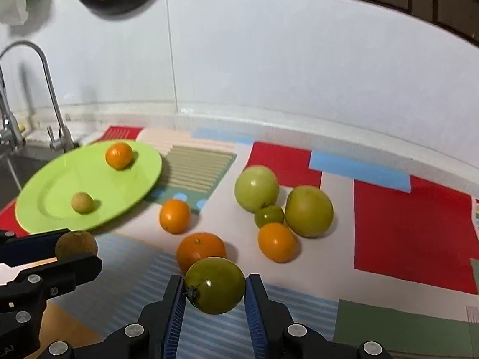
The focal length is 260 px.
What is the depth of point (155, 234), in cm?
25.9
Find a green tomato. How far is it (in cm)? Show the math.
Position in the image: (216, 291)
Edges: (212, 255), (217, 315)
Size in pixels = sqrt((217 - 212)**2 + (315 - 255)**2) = 60 px
Actual size ~ 2.7 cm
Depth = focal length * actual size / size in pixels = 260 * 2.7 / 60 = 11.7 cm
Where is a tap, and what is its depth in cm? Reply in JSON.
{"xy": [64, 138], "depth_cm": 43.5}
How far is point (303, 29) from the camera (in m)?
0.262
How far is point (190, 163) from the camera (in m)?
0.359
